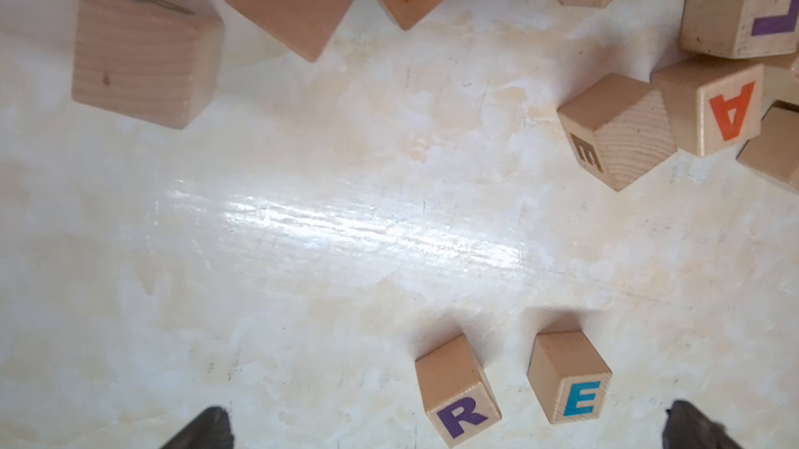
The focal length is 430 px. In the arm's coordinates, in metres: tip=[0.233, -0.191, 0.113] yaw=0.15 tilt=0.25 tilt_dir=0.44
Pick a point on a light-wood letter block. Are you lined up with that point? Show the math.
Light-wood letter block: pixel (458, 400)
Spot straight below the gripper: (387, 214)
Error right in the picture ≈ 0.025 m
Error up in the picture ≈ -0.078 m
Picture right, in the arm's axes = (cos(yaw), sin(yaw)) = (cos(0.15), sin(0.15)) = (0.989, 0.149)
Picture up, in the arm's axes = (-sin(yaw), cos(yaw)) = (-0.149, 0.989)
Move = error right × picture right + error up × picture up = 0.025 × (0.989, 0.149) + (-0.078) × (-0.149, 0.989) = (0.036, -0.073) m
New position = tip + move = (0.233, -0.191) + (0.036, -0.073) = (0.269, -0.264) m
Length of the move = √(0.036² + (-0.073)²) = 0.081 m
Lined up (within 0.02 m)? 0.081 ≥ 0.02, so no
